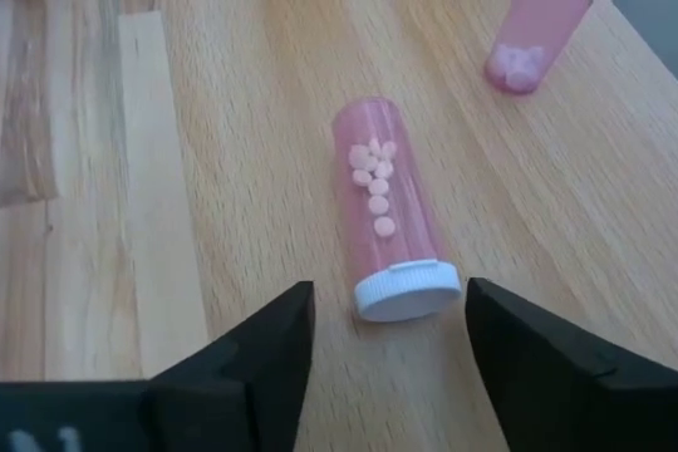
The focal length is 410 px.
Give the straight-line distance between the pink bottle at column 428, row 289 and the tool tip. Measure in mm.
Around 14 mm.

